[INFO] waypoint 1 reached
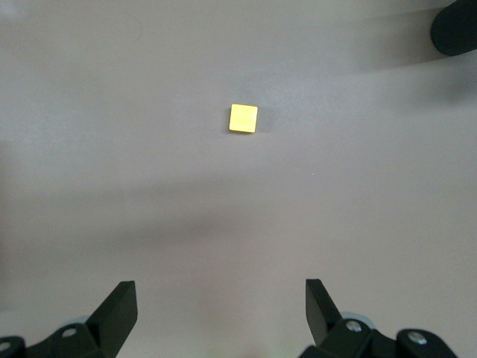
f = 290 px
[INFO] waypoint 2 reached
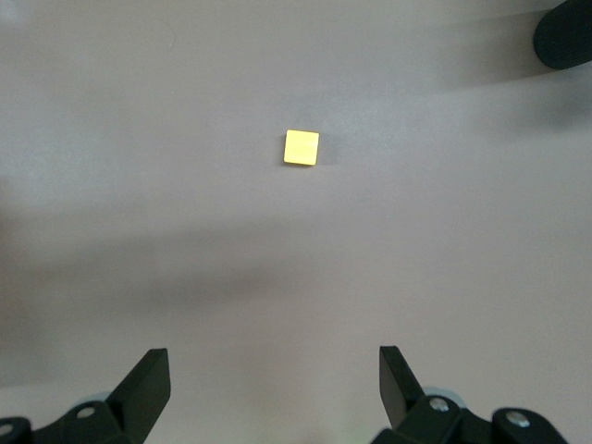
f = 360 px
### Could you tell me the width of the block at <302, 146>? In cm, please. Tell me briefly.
Roughly 5.5 cm.

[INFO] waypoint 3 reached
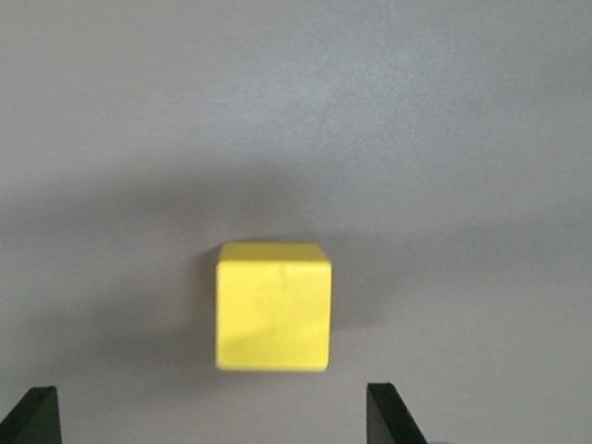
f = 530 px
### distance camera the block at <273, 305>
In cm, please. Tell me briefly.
Roughly 23.0 cm from the viewpoint.

